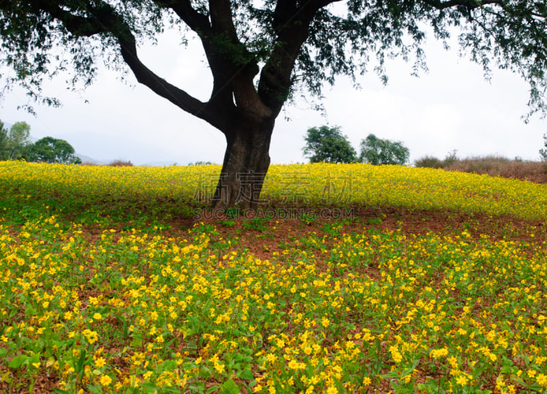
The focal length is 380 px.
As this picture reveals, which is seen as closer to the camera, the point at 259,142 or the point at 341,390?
the point at 341,390

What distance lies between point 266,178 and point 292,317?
13139mm

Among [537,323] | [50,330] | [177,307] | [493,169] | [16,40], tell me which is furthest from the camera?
[493,169]

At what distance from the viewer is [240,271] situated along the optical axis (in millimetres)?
6180

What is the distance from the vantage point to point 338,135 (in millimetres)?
37500

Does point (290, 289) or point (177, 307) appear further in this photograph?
point (290, 289)

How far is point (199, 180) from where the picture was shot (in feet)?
59.2

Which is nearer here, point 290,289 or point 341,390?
point 341,390

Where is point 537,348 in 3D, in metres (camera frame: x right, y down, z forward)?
(2.81, 1.62, 4.05)

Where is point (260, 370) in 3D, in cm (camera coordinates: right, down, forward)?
(-12, 170, 372)

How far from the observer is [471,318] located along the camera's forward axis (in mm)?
4906

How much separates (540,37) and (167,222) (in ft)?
39.2

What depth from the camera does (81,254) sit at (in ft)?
21.1

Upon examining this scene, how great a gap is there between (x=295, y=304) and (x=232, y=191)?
5.63 metres

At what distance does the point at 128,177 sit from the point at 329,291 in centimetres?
1574

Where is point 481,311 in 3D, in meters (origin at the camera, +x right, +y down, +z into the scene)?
(3.19, 1.76, 5.83)

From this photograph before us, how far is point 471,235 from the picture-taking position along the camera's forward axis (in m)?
10.7

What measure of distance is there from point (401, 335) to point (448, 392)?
82 centimetres

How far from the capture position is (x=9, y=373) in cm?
339

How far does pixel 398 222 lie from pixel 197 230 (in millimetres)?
5854

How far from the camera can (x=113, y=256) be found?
676 centimetres

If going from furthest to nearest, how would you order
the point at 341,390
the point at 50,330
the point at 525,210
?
the point at 525,210
the point at 50,330
the point at 341,390

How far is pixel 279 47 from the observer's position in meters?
10.2
